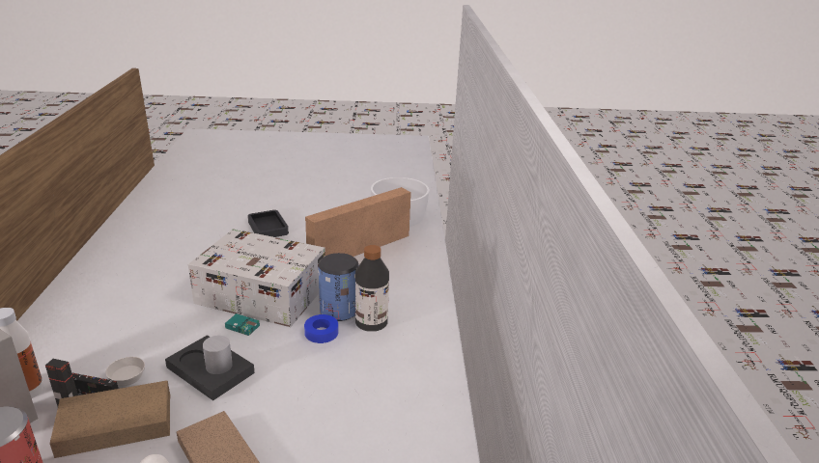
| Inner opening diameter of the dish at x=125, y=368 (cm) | 5.6 |
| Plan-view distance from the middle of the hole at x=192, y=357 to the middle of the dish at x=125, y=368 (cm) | 10.3 |
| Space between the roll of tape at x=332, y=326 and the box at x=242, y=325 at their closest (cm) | 8.6 |
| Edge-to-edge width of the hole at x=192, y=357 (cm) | 4.2 |
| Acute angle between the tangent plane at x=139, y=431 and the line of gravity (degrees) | 1 |
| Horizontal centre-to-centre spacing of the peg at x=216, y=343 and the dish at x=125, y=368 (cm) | 14.8 |
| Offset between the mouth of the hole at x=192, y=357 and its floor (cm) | 0.6 |
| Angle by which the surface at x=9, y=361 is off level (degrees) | 90 |
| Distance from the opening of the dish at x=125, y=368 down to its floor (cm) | 1.4 |
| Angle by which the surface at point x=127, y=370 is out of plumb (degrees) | 88 |
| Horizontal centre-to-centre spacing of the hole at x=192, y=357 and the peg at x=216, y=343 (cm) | 5.2 |
